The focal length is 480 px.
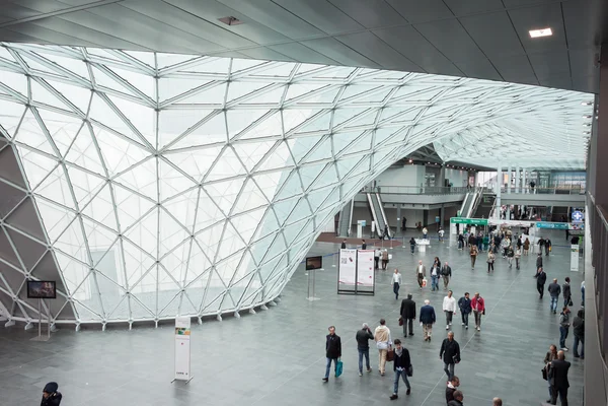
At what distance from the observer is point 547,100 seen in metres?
33.2

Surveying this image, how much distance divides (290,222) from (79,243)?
12.1 metres

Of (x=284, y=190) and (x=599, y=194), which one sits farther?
(x=284, y=190)

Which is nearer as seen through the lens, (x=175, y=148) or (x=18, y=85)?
(x=18, y=85)

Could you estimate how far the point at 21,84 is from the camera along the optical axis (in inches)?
752

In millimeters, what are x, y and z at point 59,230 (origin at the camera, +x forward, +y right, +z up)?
(24219, -12357, -1407)

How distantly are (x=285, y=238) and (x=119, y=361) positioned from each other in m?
13.1

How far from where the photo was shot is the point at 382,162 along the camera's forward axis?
116 ft

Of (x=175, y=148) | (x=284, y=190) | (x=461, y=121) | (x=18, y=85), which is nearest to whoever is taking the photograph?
(x=18, y=85)

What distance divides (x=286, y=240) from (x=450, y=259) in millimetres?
26489

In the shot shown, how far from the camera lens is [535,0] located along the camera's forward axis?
6414 mm

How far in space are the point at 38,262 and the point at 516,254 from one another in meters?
40.1

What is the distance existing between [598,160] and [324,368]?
13636mm

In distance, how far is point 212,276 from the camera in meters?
27.6

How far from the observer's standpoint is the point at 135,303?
2609 cm

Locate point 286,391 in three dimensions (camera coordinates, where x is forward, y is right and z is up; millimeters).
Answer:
(17156, -634, -6724)

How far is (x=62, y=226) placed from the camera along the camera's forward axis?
24188 millimetres

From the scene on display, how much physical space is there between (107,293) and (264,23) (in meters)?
21.5

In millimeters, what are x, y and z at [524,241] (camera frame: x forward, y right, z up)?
(57000, 26192, -4516)

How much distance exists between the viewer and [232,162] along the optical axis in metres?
25.5

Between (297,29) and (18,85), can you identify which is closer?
(297,29)

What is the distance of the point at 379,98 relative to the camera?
2741 cm

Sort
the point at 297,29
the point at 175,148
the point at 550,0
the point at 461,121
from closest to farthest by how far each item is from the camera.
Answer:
1. the point at 550,0
2. the point at 297,29
3. the point at 175,148
4. the point at 461,121
